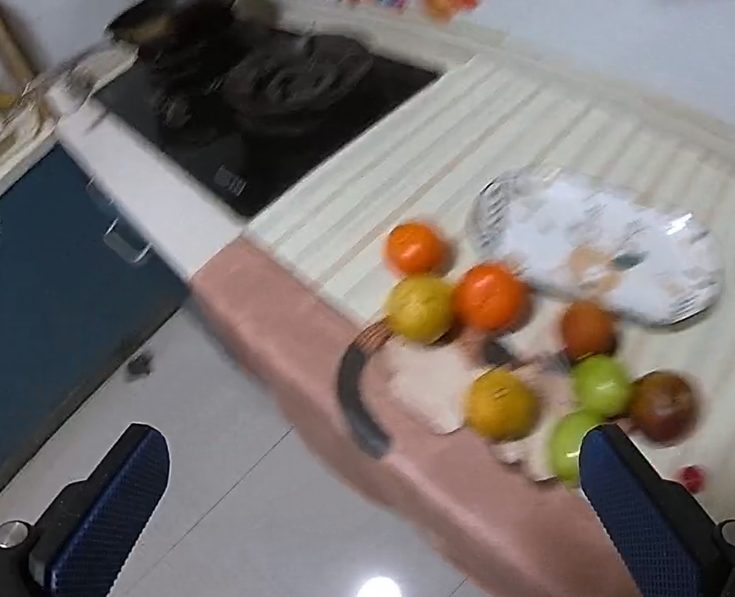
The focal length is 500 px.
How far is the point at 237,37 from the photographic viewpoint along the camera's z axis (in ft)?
3.133

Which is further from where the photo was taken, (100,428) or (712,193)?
(100,428)

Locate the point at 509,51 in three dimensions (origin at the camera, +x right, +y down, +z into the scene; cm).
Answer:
(21.8, -37.8, 68.1)

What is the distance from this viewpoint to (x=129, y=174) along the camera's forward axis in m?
0.758

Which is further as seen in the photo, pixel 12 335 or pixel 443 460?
pixel 12 335

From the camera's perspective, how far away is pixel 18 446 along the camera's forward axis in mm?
1334

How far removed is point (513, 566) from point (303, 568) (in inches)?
35.22

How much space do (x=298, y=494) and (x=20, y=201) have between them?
1.011 meters

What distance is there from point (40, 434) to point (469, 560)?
155.7 cm

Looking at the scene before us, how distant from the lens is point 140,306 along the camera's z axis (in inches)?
58.39

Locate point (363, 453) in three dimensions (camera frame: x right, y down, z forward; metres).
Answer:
(-0.004, 0.144, 0.451)

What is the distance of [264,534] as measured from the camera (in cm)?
115.4

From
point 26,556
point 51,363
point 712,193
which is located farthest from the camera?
point 51,363

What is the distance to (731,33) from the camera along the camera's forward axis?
0.401 m

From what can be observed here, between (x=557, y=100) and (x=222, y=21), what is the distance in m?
0.684

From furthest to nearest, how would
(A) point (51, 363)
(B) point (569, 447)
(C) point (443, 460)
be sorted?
(A) point (51, 363), (C) point (443, 460), (B) point (569, 447)

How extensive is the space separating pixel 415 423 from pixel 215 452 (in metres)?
1.018

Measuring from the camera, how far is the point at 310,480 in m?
1.213

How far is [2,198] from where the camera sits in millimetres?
952

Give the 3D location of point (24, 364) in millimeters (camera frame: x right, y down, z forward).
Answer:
(-1018, 205, 1228)

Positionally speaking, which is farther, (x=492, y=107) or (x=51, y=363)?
(x=51, y=363)

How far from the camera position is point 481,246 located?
0.520 m

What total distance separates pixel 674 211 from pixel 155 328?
152.1cm
